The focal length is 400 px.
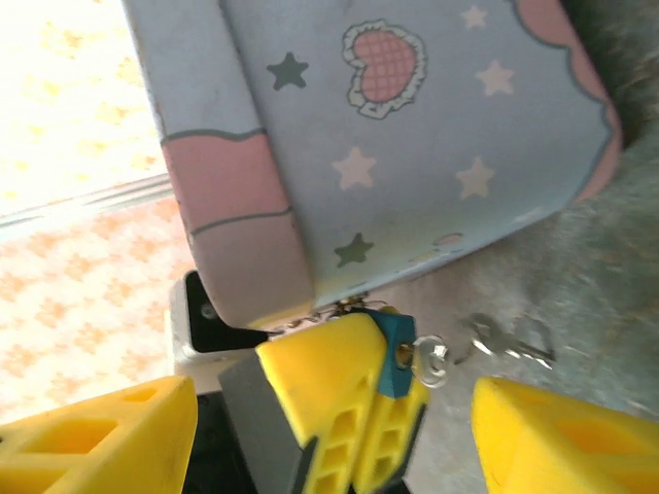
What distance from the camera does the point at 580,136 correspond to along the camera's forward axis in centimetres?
7.3

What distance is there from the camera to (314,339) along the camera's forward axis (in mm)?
125

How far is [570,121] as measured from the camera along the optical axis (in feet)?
0.238

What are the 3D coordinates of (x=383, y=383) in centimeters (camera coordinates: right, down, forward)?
(1.5, 4.2, 12.1)

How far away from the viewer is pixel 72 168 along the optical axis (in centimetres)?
71.1

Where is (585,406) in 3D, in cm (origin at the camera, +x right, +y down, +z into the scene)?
(4.7, 3.0, 7.5)

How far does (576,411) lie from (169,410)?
0.077 m

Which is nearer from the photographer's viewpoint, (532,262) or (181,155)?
(181,155)

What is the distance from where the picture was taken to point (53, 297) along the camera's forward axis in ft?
2.463

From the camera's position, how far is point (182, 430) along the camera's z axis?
0.087m

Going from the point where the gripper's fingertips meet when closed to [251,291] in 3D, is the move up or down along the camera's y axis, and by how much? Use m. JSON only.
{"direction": "up", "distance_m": 0.027}

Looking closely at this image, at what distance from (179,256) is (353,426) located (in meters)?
0.746

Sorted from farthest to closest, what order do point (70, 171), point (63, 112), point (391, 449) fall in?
point (70, 171)
point (63, 112)
point (391, 449)

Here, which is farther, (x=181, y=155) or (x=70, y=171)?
(x=70, y=171)

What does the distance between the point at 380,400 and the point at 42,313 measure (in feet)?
2.729

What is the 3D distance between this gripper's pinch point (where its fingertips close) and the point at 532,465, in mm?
42

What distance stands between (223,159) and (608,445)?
0.083 meters

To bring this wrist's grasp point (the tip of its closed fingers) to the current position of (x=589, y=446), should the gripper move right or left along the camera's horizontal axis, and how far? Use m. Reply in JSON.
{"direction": "right", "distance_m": 0.046}

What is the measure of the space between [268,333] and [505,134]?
160 mm

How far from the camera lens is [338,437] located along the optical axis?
117mm

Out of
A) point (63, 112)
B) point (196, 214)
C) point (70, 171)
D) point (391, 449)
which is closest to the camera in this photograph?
point (196, 214)

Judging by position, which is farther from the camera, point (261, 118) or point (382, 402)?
point (382, 402)

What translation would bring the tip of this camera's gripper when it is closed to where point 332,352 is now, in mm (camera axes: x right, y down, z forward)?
(-1, -2, 28)

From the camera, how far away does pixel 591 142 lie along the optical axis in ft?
0.243

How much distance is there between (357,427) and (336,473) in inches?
0.70

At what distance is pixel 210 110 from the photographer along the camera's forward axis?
2.75 inches

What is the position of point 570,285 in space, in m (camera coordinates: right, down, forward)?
(0.062, 0.011, 0.104)
